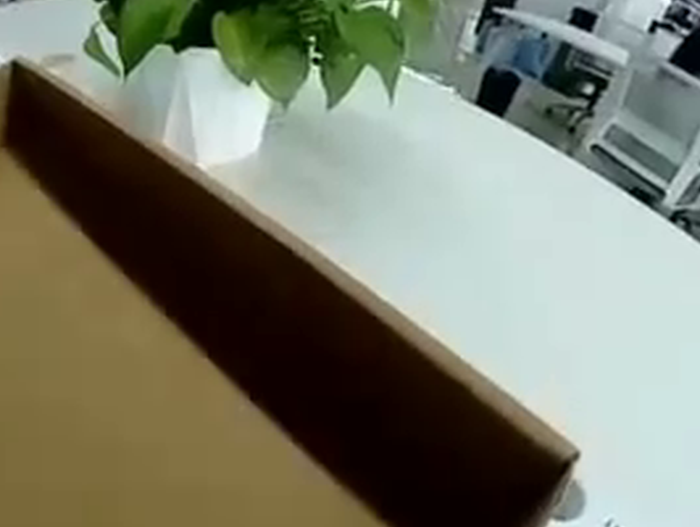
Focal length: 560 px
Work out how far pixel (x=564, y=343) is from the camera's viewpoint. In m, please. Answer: 0.425 m
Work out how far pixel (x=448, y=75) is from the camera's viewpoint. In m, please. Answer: 4.270 m
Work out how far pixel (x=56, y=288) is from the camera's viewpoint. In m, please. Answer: 0.181 m
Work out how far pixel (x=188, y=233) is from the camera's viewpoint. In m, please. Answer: 0.172 m
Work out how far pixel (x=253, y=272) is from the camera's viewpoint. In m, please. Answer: 0.153 m
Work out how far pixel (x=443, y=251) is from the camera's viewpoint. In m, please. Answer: 0.497 m
